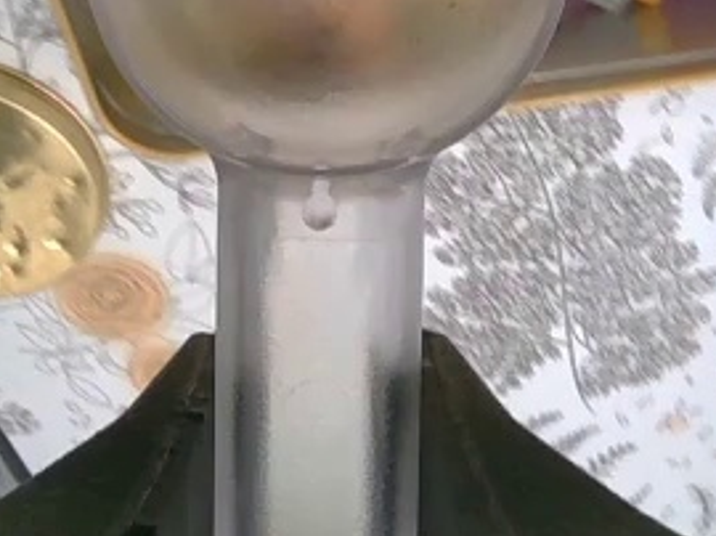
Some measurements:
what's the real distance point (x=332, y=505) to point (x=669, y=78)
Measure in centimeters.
I'd say 16.4 cm.
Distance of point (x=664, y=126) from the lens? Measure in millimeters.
311 mm, roughly.
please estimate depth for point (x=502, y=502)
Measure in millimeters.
About 87 mm.
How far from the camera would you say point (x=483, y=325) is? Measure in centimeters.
I'd say 36.5 cm.
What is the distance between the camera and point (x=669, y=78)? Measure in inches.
Roughly 9.6 in.
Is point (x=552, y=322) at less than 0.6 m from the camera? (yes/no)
yes
